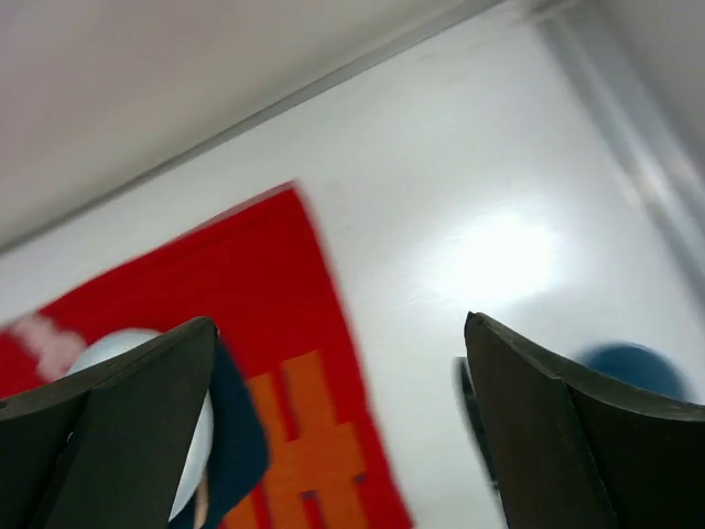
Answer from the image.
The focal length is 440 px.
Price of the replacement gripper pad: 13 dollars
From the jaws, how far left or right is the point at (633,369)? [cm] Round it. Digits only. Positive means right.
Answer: +19
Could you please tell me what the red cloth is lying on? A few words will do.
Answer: A shiny white surface
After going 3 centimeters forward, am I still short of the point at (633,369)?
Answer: Yes.
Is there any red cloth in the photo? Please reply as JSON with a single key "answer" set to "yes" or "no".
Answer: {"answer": "yes"}
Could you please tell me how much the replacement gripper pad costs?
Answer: The replacement gripper pad costs 13 dollars.
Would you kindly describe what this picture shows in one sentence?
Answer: Two dark gripper fingers reach over a shiny white surface with a red cloth that has an orange pattern, a partly hidden white round object and a blurry dark blue object at the right.
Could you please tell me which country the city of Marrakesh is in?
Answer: Marrakesh is in Morocco.
